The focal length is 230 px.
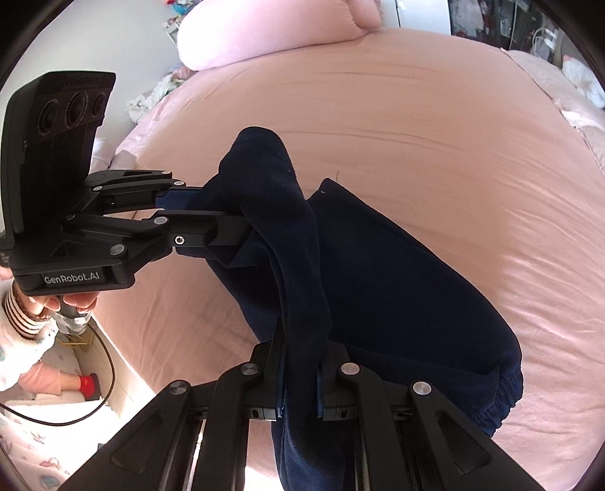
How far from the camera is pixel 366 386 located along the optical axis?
0.215 feet

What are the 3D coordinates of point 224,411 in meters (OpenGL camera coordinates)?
(-0.021, -0.041, -0.052)

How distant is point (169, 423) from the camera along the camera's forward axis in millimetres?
45

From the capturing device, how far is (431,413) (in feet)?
0.166

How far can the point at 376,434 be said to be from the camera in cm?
4.6

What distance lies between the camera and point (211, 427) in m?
0.046

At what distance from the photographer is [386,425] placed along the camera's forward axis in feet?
0.160

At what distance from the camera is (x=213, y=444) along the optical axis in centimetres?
4.1

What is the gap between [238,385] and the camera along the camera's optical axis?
6.4cm

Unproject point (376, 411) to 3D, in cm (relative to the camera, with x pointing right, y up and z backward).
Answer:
(2.1, -4.2, -5.4)

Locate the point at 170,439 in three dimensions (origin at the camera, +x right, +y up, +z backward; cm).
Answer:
(-3.4, -4.6, -4.0)

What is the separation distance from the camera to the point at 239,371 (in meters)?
0.072
